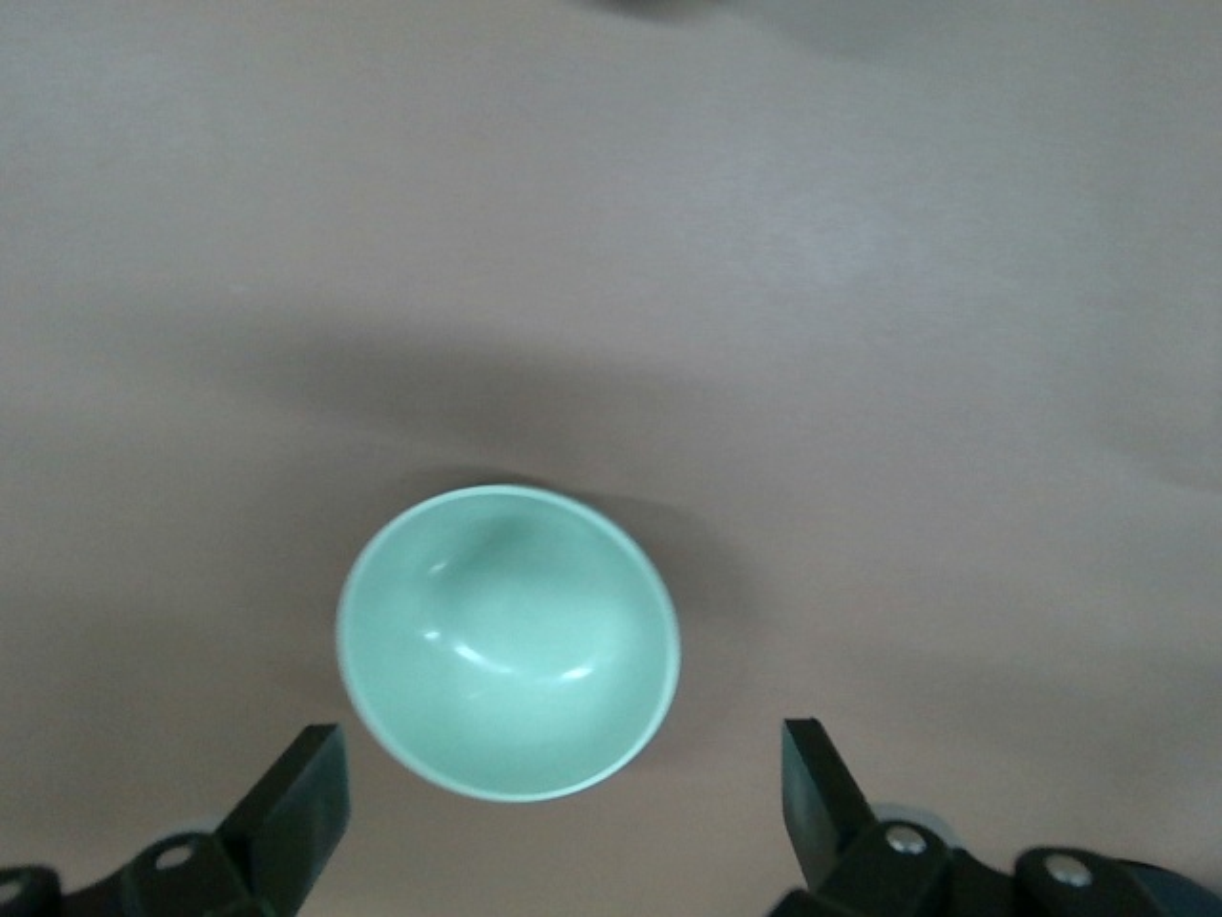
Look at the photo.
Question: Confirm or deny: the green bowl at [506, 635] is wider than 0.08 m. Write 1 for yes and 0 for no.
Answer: 1

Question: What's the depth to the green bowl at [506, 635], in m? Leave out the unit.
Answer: 0.341

